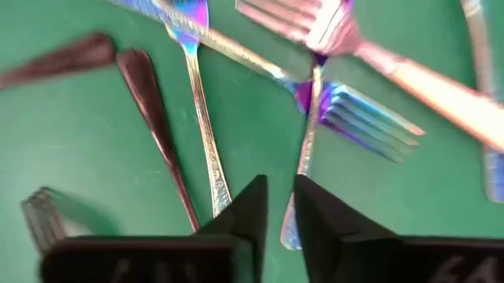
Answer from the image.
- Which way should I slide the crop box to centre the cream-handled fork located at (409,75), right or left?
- Right
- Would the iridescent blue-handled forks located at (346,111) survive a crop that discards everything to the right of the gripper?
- No
